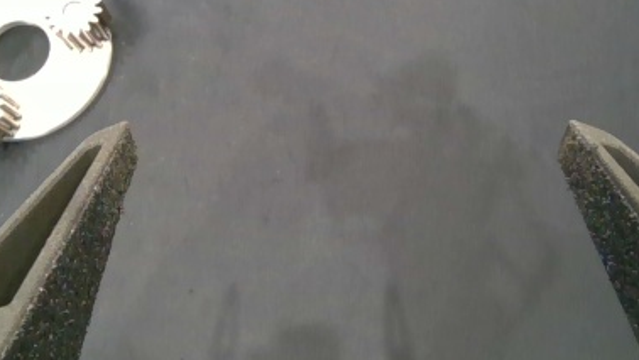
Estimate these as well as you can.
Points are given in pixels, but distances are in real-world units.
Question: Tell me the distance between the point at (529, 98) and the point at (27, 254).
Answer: The distance is about 388 millimetres.

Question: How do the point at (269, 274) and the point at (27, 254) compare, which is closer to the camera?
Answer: The point at (27, 254) is closest.

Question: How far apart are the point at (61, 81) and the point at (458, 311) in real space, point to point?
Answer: It's about 328 millimetres.

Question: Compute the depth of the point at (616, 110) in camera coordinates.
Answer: Depth: 410 millimetres.

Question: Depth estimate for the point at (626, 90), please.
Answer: I'd estimate 415 millimetres.

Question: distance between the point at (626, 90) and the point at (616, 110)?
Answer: Approximately 19 millimetres.

